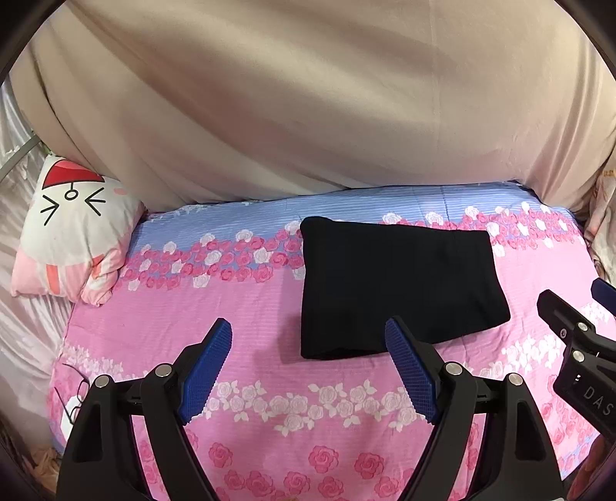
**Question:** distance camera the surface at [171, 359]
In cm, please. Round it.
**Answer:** From the viewpoint of this photo, the surface at [171, 359] is 33cm away.

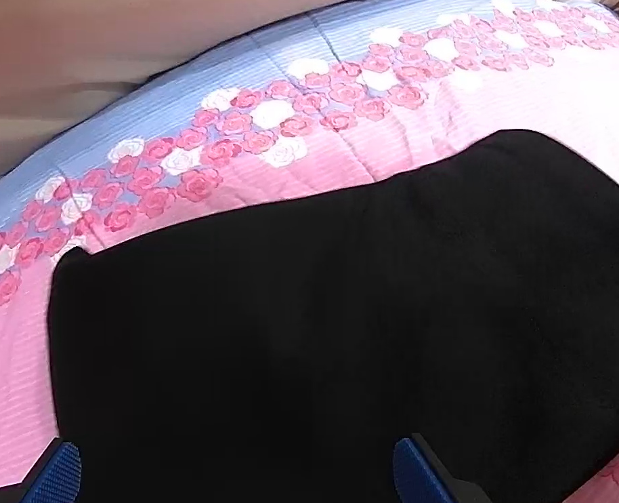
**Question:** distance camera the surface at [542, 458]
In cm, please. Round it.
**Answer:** From the viewpoint of this photo, the surface at [542, 458] is 16cm away.

